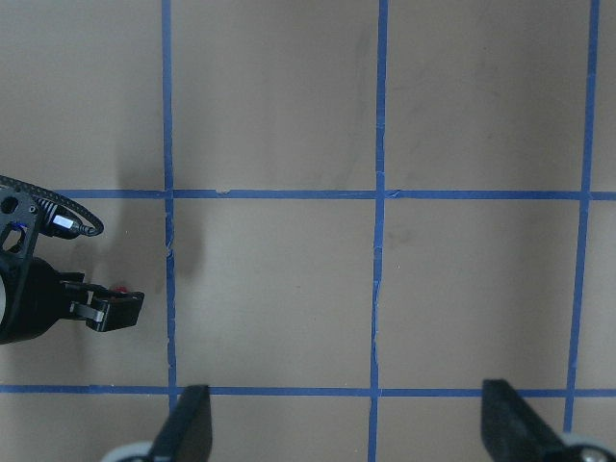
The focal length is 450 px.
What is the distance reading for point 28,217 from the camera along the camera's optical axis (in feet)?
1.185

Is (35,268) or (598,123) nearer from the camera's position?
(35,268)

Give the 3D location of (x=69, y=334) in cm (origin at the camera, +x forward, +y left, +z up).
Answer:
(53.6, 28.8, -12.3)

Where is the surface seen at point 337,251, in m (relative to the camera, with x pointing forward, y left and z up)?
(0.524, -0.033, -0.022)

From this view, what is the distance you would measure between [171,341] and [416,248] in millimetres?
311

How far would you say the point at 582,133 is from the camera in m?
0.507

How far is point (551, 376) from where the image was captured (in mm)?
538

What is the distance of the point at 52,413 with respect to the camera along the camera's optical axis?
54.7 cm

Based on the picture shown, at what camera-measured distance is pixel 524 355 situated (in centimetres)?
53.6

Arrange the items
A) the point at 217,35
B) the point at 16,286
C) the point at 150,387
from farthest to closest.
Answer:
the point at 150,387 > the point at 217,35 > the point at 16,286

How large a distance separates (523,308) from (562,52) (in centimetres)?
29.5

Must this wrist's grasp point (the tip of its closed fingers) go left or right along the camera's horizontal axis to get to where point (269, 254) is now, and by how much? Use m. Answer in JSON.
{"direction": "left", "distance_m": 0.058}

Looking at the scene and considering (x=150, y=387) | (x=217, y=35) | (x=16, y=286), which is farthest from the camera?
(x=150, y=387)

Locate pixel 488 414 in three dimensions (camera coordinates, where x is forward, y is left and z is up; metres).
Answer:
(0.140, -0.056, -0.057)

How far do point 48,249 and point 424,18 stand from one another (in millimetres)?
507

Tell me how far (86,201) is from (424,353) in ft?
1.437

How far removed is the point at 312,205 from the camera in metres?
0.518

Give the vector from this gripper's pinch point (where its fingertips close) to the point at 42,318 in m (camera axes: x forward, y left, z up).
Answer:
(0.217, 0.238, -0.015)

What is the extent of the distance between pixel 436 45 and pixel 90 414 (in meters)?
0.598

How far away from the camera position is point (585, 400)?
54.1cm

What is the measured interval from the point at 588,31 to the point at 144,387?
65.9cm

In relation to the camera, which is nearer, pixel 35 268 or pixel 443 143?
pixel 35 268

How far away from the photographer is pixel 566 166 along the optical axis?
511mm

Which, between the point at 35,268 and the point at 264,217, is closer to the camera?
the point at 35,268

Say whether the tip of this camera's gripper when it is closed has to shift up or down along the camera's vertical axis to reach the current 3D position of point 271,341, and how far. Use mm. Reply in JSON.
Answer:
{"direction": "down", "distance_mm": 72}

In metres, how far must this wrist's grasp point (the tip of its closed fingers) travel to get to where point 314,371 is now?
0.395

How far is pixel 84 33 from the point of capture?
50.0 cm
